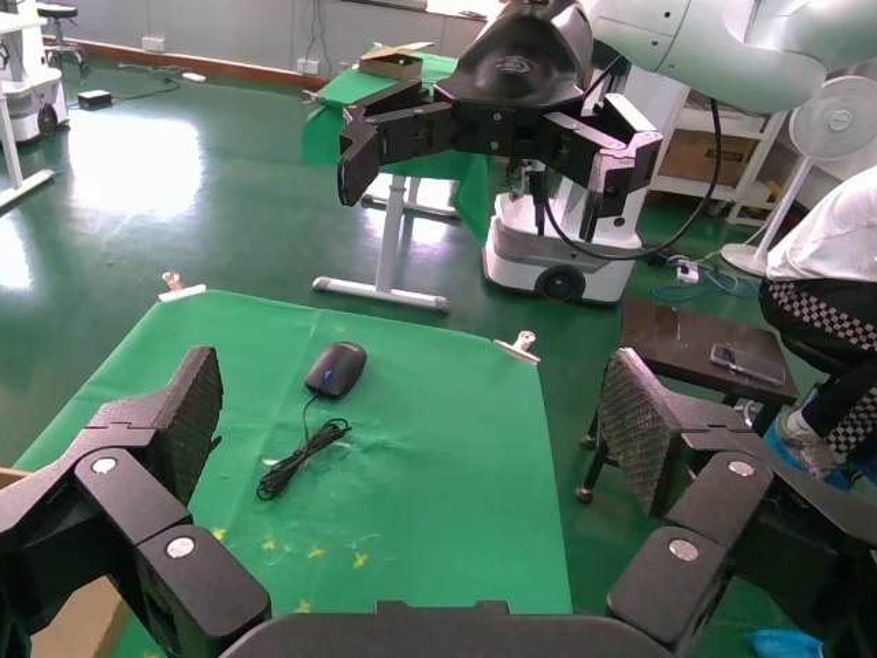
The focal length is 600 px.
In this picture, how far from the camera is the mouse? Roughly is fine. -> 0.8m
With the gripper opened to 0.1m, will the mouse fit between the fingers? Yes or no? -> yes
